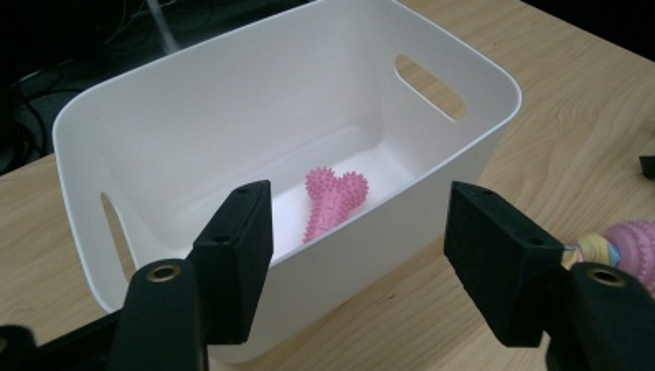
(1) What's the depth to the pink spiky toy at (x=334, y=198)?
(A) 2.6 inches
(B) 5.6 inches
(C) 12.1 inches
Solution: (C)
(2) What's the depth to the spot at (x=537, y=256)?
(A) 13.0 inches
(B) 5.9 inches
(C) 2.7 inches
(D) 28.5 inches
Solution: (C)
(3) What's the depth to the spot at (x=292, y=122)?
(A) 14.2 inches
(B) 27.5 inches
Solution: (A)
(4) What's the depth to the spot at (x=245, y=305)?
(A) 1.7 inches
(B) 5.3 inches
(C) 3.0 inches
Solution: (C)
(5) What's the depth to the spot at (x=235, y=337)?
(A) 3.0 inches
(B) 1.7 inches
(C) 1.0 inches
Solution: (A)
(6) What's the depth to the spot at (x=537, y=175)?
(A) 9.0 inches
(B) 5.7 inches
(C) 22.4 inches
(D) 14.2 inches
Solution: (D)
